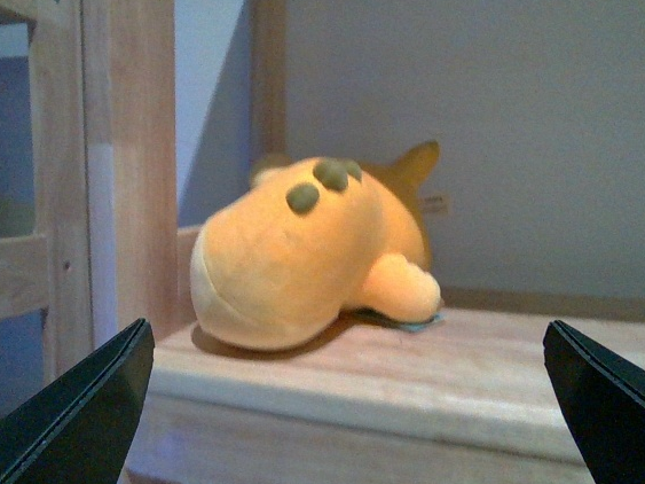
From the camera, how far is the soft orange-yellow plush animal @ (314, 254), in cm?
about 27.1 cm
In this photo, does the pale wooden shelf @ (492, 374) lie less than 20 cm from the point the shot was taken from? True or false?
false
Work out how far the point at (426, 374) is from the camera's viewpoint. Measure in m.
about 0.259 m
